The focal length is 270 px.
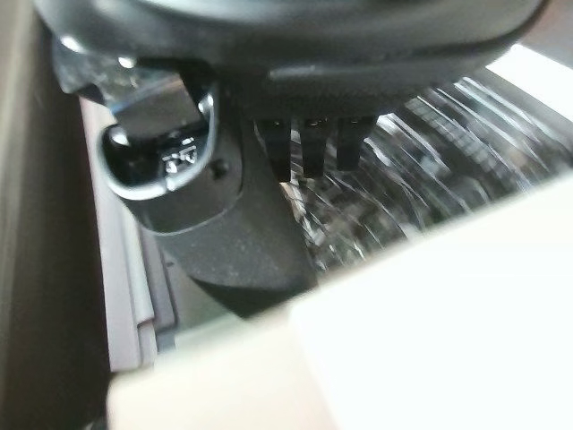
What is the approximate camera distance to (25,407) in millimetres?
98

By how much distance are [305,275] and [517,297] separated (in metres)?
0.07

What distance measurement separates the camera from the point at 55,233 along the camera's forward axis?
0.486ft

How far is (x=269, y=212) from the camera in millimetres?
69

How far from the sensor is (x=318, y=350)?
0.08 m

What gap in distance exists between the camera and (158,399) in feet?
0.25

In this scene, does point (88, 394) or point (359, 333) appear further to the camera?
point (88, 394)

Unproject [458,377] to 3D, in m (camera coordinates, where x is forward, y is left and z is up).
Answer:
(0.069, -0.044, -0.039)

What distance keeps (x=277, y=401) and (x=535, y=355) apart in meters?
0.07

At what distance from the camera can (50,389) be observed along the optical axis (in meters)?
0.11

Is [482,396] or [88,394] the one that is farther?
[88,394]

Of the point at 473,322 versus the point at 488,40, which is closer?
the point at 488,40

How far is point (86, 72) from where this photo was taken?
0.05 meters

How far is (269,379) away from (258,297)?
2.2cm

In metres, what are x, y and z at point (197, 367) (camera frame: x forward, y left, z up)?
(0.080, 0.026, -0.042)

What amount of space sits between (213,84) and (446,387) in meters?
0.09

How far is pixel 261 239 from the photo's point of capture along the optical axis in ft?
0.23
